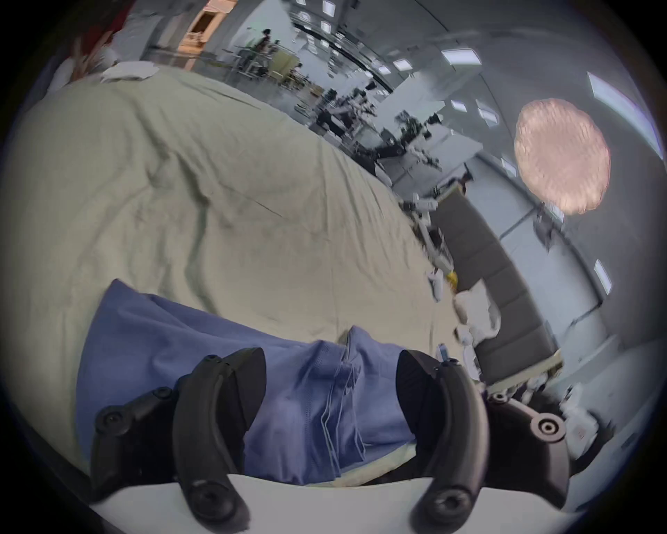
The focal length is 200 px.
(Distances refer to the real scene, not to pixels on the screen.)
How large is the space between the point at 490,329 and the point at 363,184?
0.80 metres

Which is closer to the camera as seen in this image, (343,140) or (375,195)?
(375,195)

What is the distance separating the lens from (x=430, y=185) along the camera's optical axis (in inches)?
100.50

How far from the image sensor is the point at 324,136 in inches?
112.99

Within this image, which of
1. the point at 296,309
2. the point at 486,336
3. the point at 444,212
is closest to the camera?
the point at 296,309

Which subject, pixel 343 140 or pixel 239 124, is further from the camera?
pixel 343 140

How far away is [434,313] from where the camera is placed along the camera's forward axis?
1.665 ft

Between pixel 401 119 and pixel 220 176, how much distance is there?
607.4 centimetres

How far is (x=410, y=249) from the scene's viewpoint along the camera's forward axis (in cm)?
65.4

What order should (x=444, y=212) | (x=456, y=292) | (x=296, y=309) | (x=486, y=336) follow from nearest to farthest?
(x=296, y=309), (x=486, y=336), (x=456, y=292), (x=444, y=212)

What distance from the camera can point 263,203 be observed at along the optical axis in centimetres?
27.3

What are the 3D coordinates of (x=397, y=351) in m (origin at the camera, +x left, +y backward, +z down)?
(-0.103, -0.290, 0.135)

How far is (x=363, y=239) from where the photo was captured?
0.43 meters

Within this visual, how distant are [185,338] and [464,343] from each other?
78.0 cm

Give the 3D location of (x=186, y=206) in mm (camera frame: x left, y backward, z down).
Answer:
(171, -179, -71)

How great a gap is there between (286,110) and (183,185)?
12.840 feet

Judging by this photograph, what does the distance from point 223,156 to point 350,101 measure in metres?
4.39

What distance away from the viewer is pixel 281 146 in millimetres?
438

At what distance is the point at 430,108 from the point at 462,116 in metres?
4.19

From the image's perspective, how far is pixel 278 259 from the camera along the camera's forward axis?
0.24 metres

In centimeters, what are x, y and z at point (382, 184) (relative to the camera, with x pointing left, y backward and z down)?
(-27.4, -103.5, -47.4)

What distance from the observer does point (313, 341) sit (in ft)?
0.68

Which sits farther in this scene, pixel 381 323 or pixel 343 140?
pixel 343 140
